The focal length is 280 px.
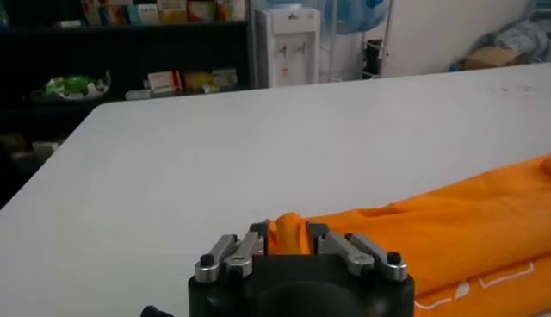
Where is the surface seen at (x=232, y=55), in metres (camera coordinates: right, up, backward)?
(-0.284, 0.661, -1.770)

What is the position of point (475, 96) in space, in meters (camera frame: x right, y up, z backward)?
(0.405, 0.131, -0.573)

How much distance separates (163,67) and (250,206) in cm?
167.7

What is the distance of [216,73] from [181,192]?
5.030 feet

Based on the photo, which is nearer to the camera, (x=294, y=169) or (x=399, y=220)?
(x=399, y=220)

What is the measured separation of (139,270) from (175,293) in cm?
4.4

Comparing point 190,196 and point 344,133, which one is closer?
point 190,196

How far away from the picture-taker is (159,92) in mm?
1669

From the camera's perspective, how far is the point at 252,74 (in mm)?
1724

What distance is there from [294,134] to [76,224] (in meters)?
0.31

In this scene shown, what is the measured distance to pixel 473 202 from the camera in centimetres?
28.8

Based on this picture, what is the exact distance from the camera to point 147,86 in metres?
1.68

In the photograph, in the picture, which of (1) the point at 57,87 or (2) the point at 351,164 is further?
(1) the point at 57,87

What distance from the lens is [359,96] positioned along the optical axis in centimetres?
59.1

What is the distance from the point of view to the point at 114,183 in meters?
0.36

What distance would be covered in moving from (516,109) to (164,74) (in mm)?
1658

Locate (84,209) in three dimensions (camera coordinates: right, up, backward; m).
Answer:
(-0.218, -0.055, -0.315)

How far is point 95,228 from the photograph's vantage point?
0.29 metres

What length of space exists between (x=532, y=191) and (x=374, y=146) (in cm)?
18.5

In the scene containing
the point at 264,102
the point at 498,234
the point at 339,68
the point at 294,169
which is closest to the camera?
the point at 498,234

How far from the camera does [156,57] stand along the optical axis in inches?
66.14

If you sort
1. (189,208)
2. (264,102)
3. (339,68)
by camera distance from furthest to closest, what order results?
(339,68), (264,102), (189,208)

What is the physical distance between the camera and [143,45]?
5.360 feet
